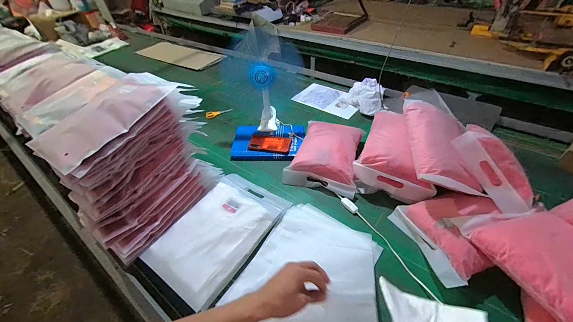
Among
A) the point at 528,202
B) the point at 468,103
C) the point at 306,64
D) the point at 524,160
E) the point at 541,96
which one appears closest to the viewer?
the point at 528,202

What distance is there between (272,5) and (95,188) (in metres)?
2.372

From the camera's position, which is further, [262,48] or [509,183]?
[262,48]

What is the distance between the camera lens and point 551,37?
6.244ft

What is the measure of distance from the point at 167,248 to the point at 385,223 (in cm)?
60.8

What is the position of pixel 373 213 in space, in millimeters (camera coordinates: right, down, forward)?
(261, 159, 725)

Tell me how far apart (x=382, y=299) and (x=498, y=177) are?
0.452 metres

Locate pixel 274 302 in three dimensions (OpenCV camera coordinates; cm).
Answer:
(-1.9, 22.1, 37.5)

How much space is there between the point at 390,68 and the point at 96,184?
1805mm

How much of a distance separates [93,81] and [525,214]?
131.5cm

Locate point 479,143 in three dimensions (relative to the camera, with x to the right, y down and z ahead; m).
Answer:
(0.493, -0.044, 0.615)

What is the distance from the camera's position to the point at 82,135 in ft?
1.981

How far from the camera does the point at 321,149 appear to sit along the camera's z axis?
833 millimetres

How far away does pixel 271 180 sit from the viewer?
84.4cm

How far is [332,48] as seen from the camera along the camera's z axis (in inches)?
80.71

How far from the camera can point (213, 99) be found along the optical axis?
1400 millimetres

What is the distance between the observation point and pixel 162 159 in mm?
671

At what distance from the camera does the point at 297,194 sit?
808 mm

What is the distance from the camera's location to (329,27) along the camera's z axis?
2.169 metres

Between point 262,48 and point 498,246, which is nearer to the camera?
point 498,246

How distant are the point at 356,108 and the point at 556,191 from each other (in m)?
0.777

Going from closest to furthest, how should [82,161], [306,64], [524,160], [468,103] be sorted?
[82,161] → [524,160] → [468,103] → [306,64]

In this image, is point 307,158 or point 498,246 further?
point 307,158
